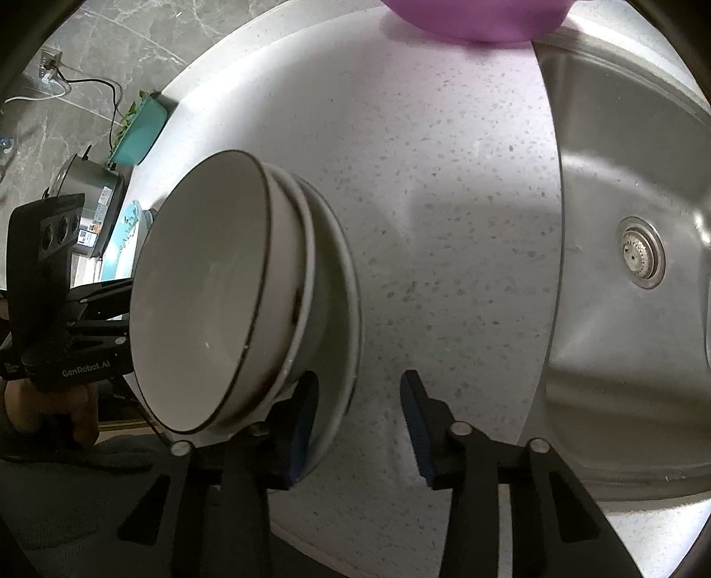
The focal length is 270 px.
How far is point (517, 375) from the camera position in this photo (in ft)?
0.335

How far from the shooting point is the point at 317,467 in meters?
0.137

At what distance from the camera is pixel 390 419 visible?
12.4 cm

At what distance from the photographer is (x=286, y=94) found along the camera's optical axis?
7.88 inches

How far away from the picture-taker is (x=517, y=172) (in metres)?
0.110

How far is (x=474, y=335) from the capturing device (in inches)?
4.45

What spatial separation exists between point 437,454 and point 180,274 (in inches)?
5.96

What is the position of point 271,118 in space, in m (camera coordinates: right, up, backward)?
(-0.077, 0.174, -0.202)

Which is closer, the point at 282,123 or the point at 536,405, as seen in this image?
the point at 536,405

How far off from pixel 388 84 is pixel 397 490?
0.261 metres

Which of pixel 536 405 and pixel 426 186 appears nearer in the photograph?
pixel 536 405

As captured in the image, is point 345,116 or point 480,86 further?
point 345,116

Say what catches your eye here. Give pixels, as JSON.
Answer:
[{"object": "pot", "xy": [89, 200]}, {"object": "steel sink", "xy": [630, 248]}]

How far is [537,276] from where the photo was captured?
10.3 centimetres

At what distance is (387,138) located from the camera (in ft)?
0.476

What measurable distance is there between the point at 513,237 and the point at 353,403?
0.114 m

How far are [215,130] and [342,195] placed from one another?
24.2 centimetres

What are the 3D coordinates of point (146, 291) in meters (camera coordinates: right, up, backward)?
(-0.120, 0.008, -0.124)
